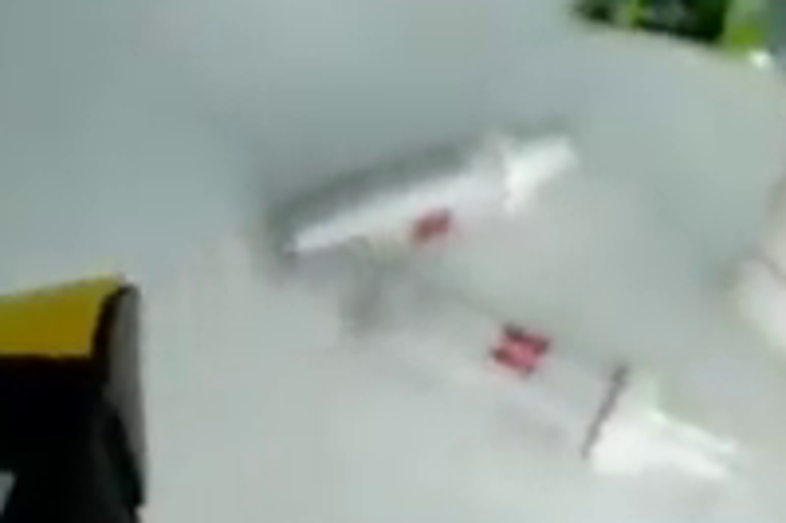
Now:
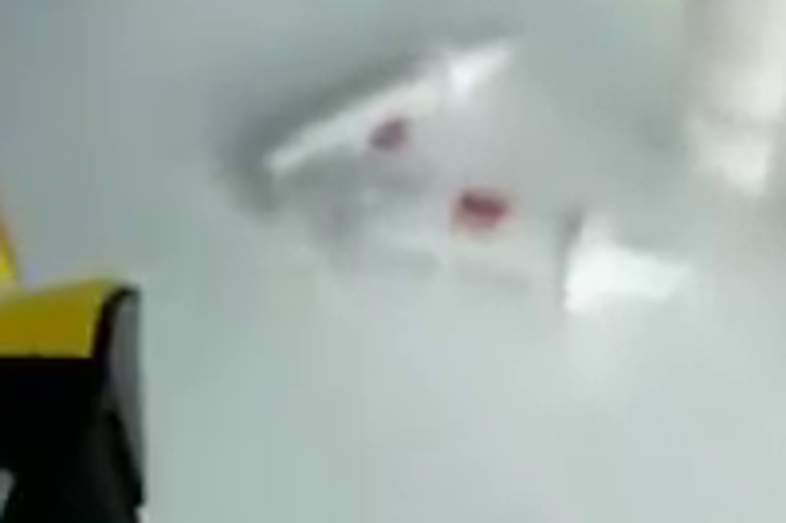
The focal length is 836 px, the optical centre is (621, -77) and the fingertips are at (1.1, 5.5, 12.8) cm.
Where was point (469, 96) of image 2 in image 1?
[522, 197]
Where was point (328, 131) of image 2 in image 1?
[365, 216]
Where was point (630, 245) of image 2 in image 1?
[676, 413]
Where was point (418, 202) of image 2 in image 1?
[456, 315]
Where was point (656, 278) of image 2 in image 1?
[698, 454]
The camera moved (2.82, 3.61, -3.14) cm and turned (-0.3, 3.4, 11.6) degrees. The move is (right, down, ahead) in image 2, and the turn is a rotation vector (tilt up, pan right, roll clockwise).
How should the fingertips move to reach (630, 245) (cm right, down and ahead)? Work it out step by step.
Same point in image 1: (676, 413)
Lens distortion: too large to triangulate
Depth ≈ 24.4 cm
Right of the camera ≈ 0.3 cm
Down from the camera ≈ 9.9 cm
From the fingertips = (right, down, depth) − fingertips = (0.3, 9.9, 24.4) − (1.1, 5.5, 12.8) = (-0.8, 4.4, 11.6) cm
Between the fingers? no
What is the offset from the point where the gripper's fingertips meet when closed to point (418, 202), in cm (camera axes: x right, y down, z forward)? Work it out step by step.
Same point in image 1: (456, 315)
Lens distortion: too large to triangulate
Depth ≈ 25.4 cm
Right of the camera ≈ -6.6 cm
Down from the camera ≈ 9.0 cm
From the fingertips = (right, down, depth) − fingertips = (-6.6, 9.0, 25.4) − (1.1, 5.5, 12.8) = (-7.7, 3.5, 12.6) cm
Between the fingers? no
